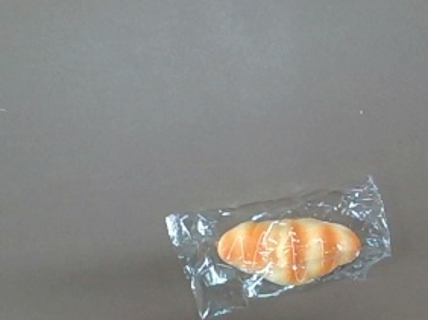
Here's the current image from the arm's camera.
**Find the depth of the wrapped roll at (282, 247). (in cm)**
54 cm.

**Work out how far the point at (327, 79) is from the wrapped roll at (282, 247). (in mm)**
163 mm.

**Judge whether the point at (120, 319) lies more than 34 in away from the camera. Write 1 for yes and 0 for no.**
0

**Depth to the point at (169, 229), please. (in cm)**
57 cm.

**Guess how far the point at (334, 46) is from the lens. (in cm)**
56 cm.

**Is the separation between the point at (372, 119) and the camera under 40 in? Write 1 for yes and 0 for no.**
1

